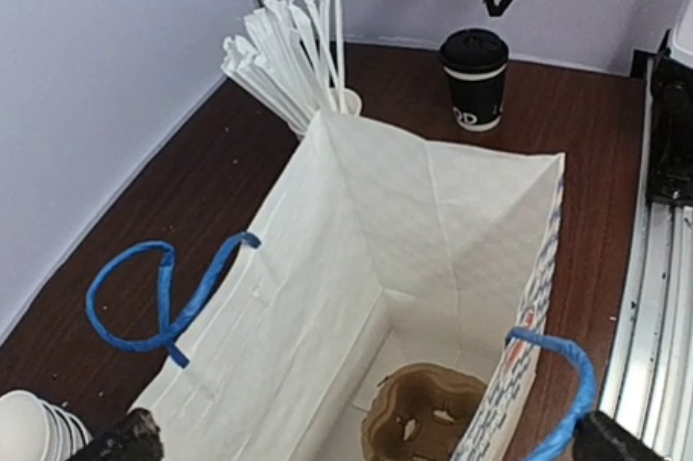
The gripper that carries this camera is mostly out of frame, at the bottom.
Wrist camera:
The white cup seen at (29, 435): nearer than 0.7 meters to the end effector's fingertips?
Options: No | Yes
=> Yes
